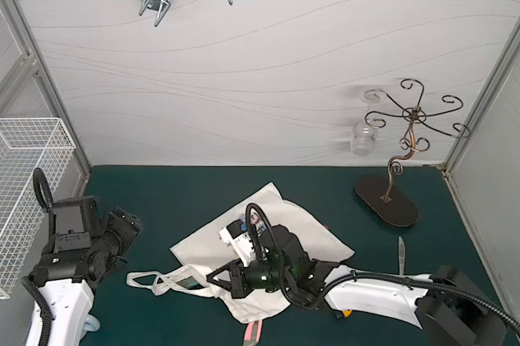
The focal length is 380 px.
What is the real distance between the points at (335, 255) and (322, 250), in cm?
3.8
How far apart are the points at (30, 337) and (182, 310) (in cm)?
43.0
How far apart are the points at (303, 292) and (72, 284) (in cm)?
36.8
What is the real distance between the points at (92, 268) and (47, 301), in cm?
7.7
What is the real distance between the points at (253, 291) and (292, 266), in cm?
13.4
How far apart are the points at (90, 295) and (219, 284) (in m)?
0.306
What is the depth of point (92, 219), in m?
0.618
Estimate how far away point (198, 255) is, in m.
1.025
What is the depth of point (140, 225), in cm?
73.9
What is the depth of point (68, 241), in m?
0.588
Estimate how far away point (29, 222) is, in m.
0.656
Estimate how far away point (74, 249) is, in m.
0.583
